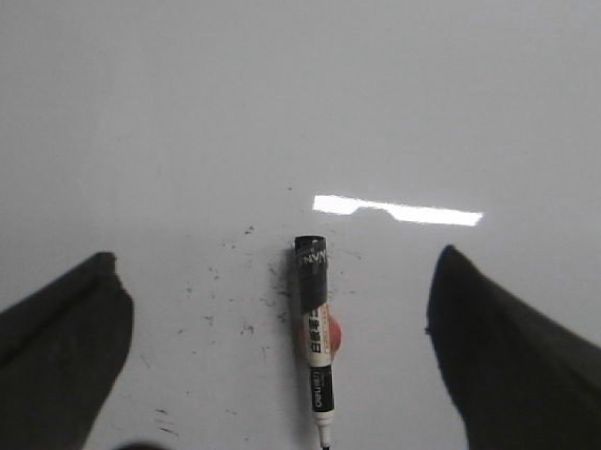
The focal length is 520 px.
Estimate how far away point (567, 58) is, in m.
0.393
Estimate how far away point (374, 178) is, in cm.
38.5
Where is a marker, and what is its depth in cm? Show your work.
Position in the image: (310, 247)
Edge pixels: (304, 343), (330, 341)
Size in the image = √((330 - 304)² + (343 - 341)²) = 26 px
Real size ≈ 1.6 cm
Depth = focal length × real size / size in the image = 520 × 1.6 / 26 = 32.0 cm
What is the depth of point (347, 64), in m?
0.393
